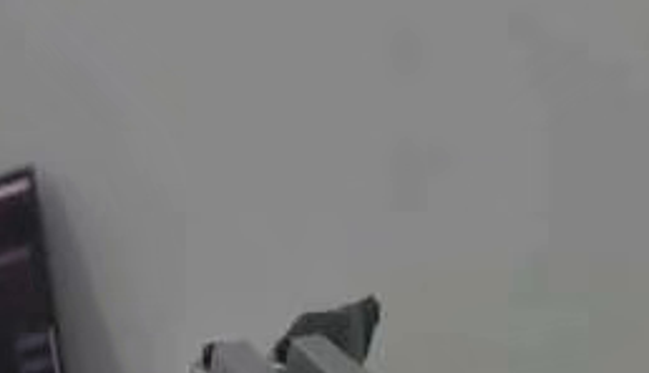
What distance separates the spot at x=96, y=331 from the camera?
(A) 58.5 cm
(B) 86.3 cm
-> (B) 86.3 cm
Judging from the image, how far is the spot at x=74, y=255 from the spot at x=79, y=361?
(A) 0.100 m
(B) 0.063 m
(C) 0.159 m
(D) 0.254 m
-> (A) 0.100 m
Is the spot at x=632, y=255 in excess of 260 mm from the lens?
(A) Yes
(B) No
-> (A) Yes
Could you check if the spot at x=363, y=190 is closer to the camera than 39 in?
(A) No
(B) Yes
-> (B) Yes
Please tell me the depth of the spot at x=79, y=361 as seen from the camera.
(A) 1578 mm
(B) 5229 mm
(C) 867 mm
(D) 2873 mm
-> (C) 867 mm
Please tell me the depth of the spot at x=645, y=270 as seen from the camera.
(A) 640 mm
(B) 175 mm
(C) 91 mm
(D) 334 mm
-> (A) 640 mm
